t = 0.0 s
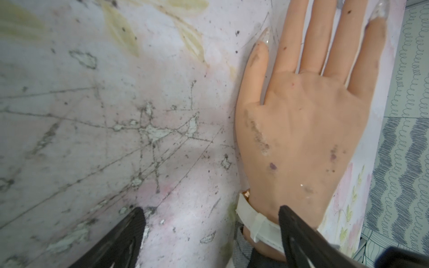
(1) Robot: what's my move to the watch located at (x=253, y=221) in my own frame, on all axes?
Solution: Right by 3.3 cm, then down by 2.4 cm, then forward by 1.2 cm.
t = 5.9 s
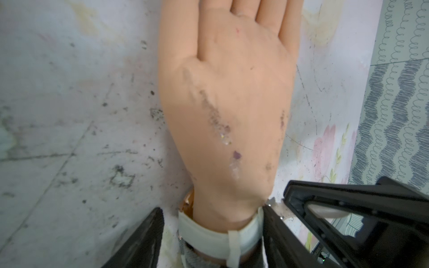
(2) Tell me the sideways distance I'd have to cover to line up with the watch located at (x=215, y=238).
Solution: Right by 0.2 cm.
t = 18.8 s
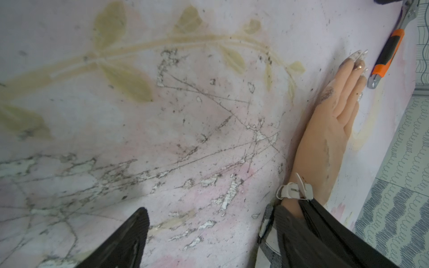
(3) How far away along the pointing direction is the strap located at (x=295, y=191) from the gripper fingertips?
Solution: 5.8 cm.
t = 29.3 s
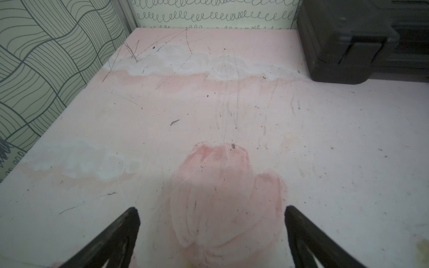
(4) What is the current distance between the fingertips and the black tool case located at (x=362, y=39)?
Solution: 24.1 cm.
